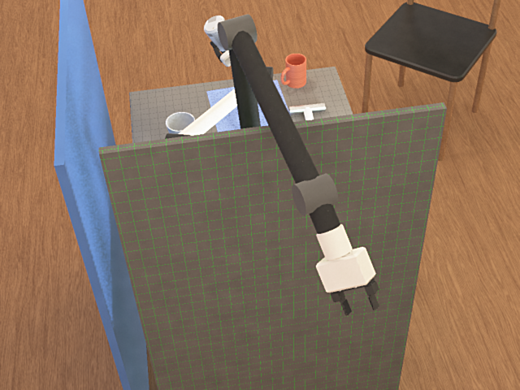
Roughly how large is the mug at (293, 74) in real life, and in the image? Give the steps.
Actual span: about 10.7 cm
Opposite edges: (293, 54), (293, 87)
Span in the image = 87 - 54 = 33 px
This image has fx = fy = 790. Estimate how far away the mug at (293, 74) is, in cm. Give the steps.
Depth = focal length * actual span / span in the image = 790 * 10.7 / 33 = 256.2 cm
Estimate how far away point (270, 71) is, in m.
2.216
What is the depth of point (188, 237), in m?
1.767
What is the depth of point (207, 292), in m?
1.918
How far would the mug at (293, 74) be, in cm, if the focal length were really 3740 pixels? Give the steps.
Depth = focal length * actual span / span in the image = 3740 * 10.7 / 33 = 1212.7 cm
